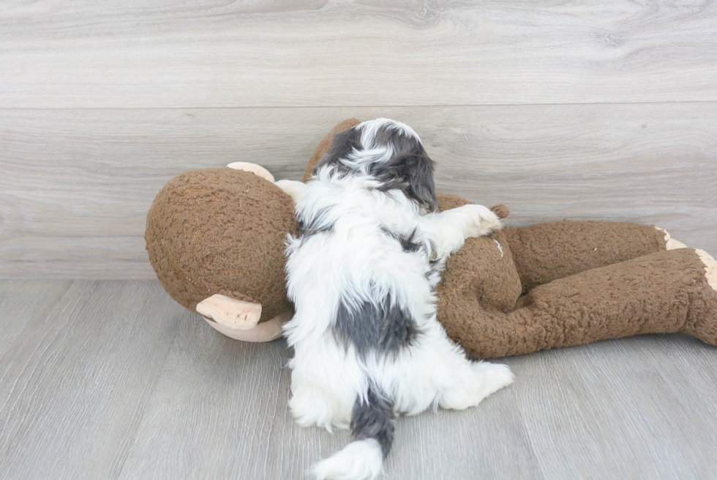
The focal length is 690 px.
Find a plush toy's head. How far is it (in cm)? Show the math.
Location: (221, 238)
Endpoints: (155, 198), (284, 278)
Size in the image = sqrt((284 - 155)^2 + (278 - 198)^2) = 152 px
Real size: about 14.0 cm
Distance from the camera = focal length * real size / size in the image = 690 * 14.0 / 152 = 63.6 cm
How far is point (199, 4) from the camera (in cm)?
70.8
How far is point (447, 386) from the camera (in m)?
0.612
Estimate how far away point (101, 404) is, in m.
0.655
